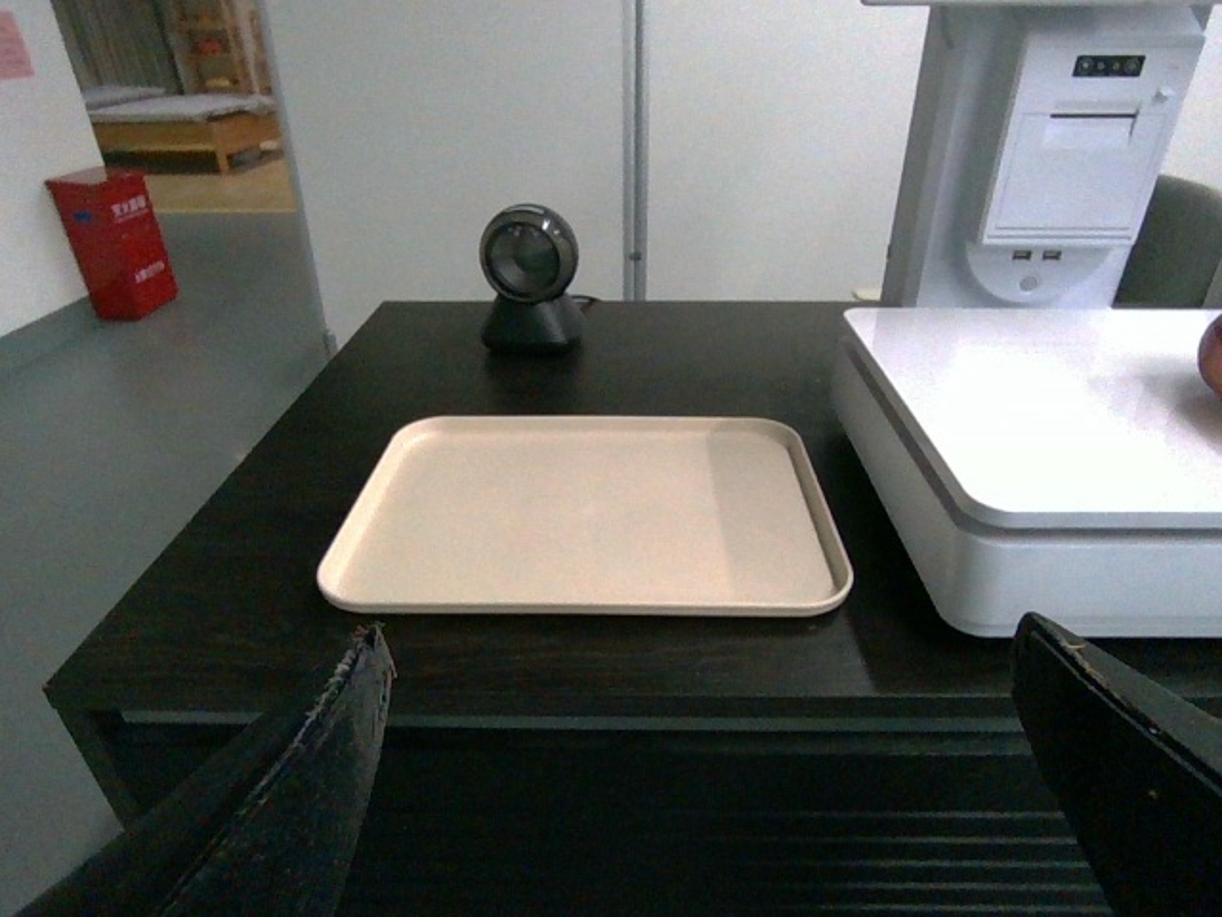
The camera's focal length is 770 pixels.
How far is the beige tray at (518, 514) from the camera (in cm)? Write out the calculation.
Real span ≈ 29.9 cm
Opposite edges: (350, 513), (830, 517)
Span in pixels = sqrt((830 - 350)^2 + (517 - 513)^2) = 480 px
Distance from the camera = focal length * real span / span in pixels = 770 * 29.9 / 480 = 48.0 cm
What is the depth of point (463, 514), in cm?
50.0
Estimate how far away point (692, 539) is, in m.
0.473
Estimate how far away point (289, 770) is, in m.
0.075
